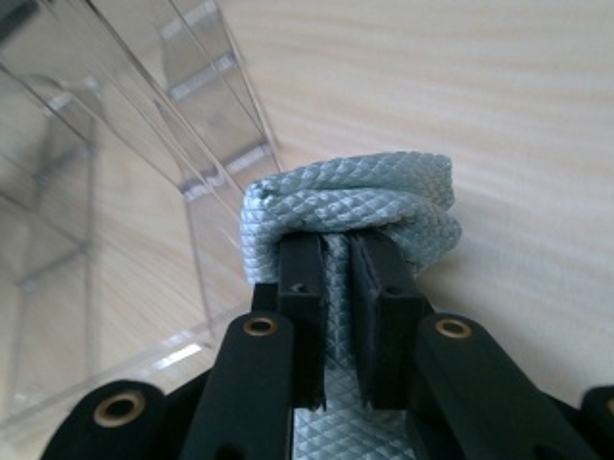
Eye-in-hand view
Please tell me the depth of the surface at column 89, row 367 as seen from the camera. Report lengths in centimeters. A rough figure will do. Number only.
17
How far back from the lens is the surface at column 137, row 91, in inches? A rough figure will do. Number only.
11
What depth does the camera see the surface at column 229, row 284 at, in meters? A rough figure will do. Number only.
0.16
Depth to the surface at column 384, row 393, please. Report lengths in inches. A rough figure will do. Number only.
3
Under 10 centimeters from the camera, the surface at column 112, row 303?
No
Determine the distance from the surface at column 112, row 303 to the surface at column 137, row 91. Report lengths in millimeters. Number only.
156
